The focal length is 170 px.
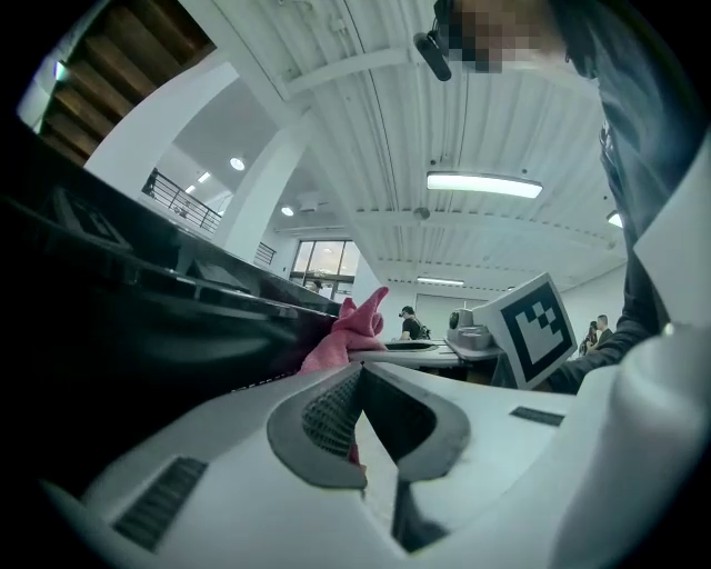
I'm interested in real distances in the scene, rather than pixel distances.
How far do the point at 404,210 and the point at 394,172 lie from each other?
0.71m

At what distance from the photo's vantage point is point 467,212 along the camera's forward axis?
6.815ft

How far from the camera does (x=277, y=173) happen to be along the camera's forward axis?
100.7 centimetres

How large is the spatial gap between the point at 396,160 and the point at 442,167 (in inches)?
20.50

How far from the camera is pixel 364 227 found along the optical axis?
9.380 ft

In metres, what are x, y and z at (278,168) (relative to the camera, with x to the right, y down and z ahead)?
(-0.587, -0.813, 1.007)

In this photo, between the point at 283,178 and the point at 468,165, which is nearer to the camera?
the point at 283,178

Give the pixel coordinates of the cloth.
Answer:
(352, 331)

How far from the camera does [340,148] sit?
5.088 feet

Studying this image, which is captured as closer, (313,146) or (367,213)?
(313,146)

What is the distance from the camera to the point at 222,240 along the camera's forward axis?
0.79 m

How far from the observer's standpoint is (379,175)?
1.83 m

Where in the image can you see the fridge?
(133,322)

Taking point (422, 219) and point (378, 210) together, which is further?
point (378, 210)

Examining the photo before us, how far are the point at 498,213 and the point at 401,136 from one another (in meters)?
1.73

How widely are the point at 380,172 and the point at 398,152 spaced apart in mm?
351

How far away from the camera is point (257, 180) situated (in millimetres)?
876

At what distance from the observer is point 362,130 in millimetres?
1313

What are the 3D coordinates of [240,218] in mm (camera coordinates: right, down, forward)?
(-692, -363, 821)
